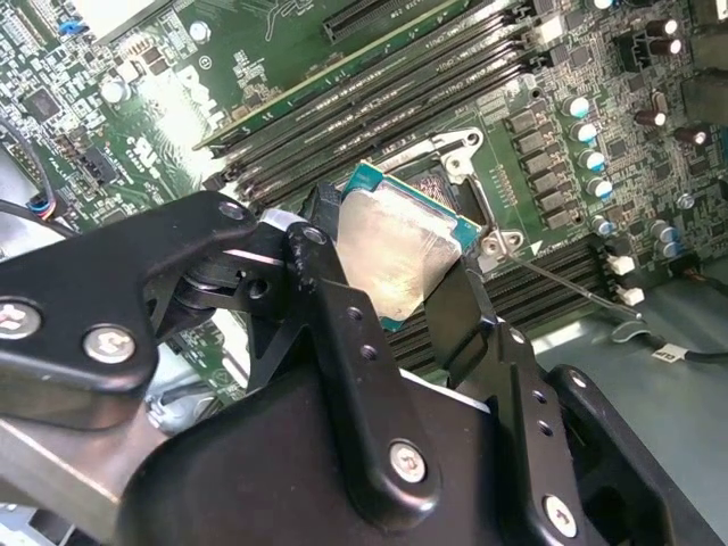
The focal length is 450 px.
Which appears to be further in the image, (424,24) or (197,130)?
(197,130)

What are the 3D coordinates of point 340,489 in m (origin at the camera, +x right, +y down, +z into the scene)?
(-0.003, 0.030, 0.061)

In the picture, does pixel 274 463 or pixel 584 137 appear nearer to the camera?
pixel 274 463

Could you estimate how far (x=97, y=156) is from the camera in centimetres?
20.4

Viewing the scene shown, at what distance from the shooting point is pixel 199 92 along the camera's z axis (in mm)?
194

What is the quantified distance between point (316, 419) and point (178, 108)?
0.571 ft

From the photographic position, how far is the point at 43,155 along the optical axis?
204 millimetres

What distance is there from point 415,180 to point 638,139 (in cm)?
10.4

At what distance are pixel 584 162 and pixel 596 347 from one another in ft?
0.32

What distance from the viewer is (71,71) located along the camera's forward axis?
7.43 inches

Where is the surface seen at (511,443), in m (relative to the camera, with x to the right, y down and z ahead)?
(0.027, 0.031, 0.080)

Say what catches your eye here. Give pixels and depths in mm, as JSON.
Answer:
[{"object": "cpu", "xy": [399, 257], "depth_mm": 144}]

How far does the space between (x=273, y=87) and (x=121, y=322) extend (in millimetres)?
156

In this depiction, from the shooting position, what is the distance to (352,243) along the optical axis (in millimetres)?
141

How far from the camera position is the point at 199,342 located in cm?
25.0

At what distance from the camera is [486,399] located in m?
0.10

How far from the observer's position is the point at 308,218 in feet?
0.42

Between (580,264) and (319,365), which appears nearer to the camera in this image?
(319,365)
